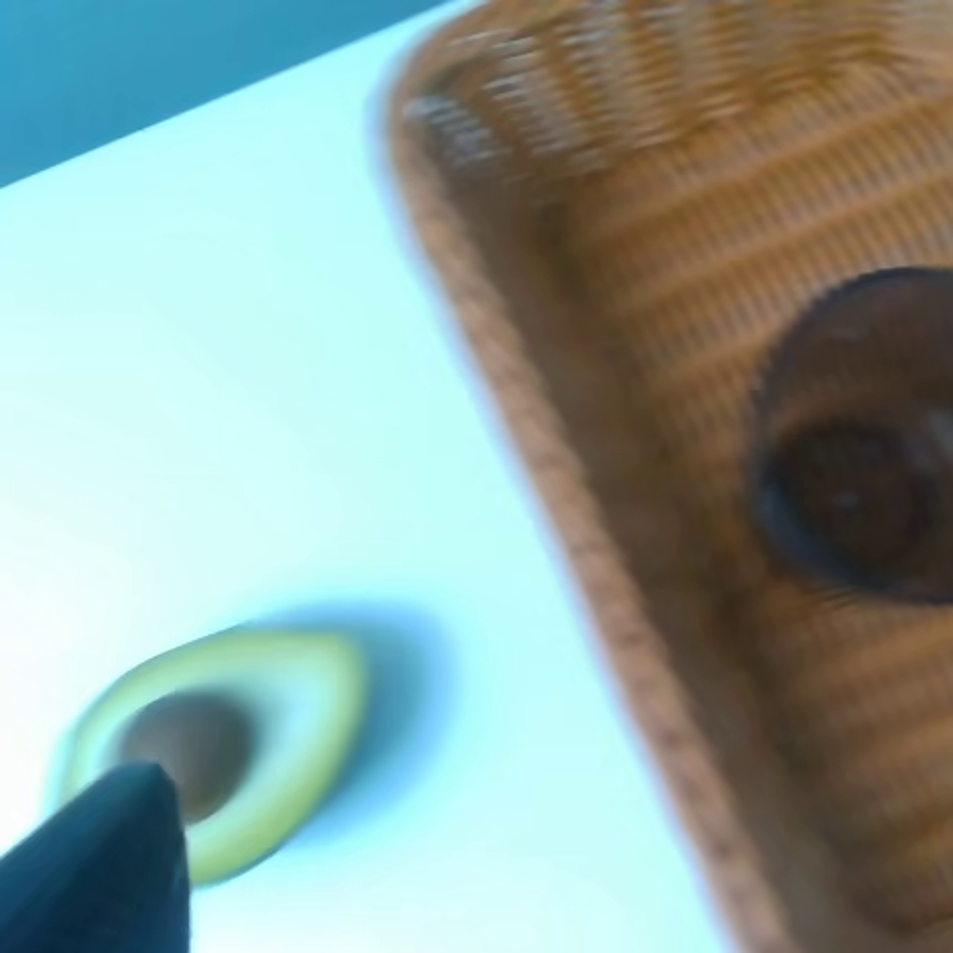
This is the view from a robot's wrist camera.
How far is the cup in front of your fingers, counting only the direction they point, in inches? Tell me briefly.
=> Close to 8.7 inches.
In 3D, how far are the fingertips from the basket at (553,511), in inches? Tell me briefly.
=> Around 7.2 inches, I'd say.
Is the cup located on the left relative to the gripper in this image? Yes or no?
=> no
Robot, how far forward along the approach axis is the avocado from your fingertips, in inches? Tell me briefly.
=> Estimated 6.7 inches.
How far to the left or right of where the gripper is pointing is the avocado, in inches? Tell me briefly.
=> 3.4 inches to the left, more or less.
